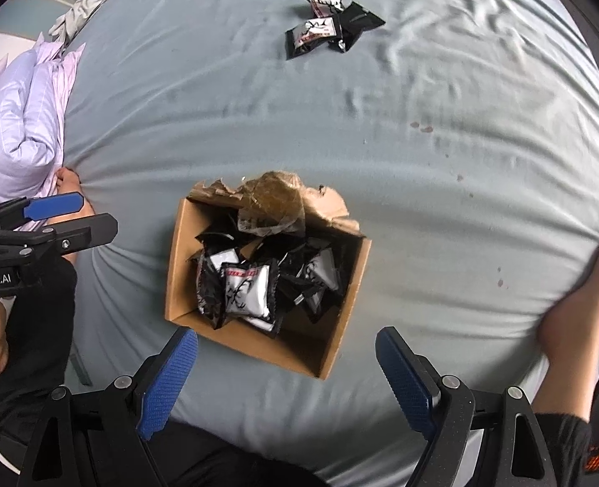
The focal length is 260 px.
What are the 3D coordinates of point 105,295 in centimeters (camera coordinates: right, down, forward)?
(-35.2, 9.0, 36.8)

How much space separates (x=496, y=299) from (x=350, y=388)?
0.685 feet

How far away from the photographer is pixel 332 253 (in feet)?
0.78

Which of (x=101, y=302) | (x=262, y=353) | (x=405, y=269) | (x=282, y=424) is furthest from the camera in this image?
(x=101, y=302)

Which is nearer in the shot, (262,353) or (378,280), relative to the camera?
(262,353)

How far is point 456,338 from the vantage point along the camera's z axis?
244mm

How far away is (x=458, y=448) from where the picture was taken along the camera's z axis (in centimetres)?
4.1

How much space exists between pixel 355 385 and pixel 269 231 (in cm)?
21.3

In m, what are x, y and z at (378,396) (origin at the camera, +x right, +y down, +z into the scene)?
(0.101, 0.188, 0.271)

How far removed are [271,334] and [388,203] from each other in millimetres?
184

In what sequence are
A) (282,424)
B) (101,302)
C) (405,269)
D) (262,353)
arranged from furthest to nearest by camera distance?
(101,302) > (282,424) > (405,269) > (262,353)

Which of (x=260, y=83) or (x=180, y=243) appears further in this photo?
(x=260, y=83)

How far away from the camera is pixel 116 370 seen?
375 mm

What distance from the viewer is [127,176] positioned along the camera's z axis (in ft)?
1.11

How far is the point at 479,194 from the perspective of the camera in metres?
0.23

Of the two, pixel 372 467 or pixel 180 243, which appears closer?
pixel 180 243

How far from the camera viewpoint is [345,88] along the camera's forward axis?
25.8 centimetres

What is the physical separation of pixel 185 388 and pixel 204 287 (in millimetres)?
235

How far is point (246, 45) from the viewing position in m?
0.28

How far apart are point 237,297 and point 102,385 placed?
510 millimetres

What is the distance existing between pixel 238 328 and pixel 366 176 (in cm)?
21.2

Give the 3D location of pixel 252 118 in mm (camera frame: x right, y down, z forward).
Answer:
(-55, -153, 285)

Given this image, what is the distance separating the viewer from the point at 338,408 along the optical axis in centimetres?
28.5
